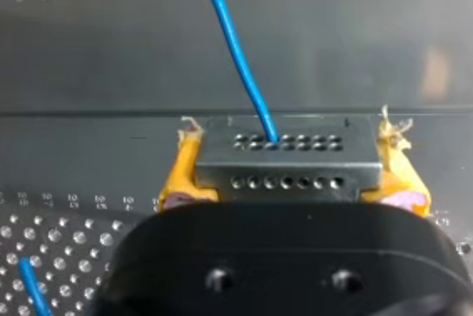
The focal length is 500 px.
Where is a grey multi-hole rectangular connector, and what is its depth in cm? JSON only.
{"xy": [320, 166], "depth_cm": 11.1}
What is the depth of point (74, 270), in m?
0.33
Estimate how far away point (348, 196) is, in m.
0.11
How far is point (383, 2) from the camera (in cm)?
22.8
